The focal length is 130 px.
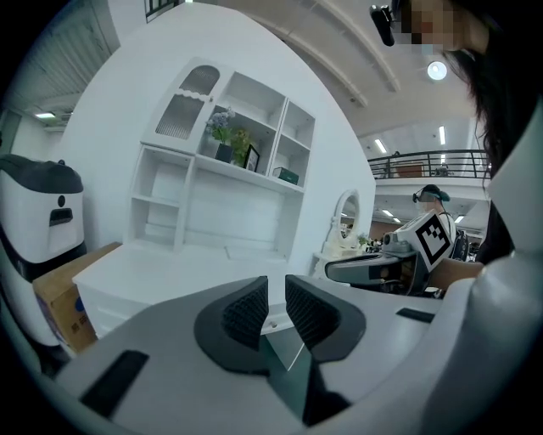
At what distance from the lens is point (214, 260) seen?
2.100 ft

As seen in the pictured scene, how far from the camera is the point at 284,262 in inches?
34.51

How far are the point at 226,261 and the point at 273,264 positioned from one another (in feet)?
1.04

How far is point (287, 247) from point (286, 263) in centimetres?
11.8

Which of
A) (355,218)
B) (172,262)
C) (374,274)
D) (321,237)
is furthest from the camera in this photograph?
(355,218)

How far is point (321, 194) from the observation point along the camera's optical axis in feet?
4.24

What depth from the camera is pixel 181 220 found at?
58.1 centimetres

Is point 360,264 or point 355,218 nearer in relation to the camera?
point 360,264

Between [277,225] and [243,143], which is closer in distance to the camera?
[243,143]

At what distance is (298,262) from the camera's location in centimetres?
122.9

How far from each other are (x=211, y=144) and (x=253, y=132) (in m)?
0.30

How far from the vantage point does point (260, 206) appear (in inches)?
39.35

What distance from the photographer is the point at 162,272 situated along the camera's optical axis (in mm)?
454

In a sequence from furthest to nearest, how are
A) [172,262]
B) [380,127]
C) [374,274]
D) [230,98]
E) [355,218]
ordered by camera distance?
1. [380,127]
2. [355,218]
3. [230,98]
4. [172,262]
5. [374,274]

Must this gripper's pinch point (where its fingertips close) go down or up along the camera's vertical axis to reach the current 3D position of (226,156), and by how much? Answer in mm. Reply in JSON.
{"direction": "up", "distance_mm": 386}

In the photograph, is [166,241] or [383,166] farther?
[383,166]

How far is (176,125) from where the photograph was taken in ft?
1.56

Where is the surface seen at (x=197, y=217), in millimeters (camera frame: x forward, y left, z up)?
(797, 518, -23)

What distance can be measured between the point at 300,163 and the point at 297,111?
42.7 centimetres

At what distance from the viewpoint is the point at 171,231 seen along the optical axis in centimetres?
71.1

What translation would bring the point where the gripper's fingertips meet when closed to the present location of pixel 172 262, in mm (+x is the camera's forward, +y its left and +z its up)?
(394, 494, -181)

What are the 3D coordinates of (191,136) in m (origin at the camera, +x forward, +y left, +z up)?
(0.513, 0.407, 0.389)

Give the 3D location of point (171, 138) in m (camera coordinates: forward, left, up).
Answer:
(0.473, 0.495, 0.370)

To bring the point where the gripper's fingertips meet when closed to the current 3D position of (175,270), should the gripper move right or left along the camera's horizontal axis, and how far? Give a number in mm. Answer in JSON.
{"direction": "left", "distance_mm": 475}

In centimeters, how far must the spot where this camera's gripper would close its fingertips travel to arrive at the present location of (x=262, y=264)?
73.4

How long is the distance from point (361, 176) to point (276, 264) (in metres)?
1.88

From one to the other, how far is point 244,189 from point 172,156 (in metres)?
0.52
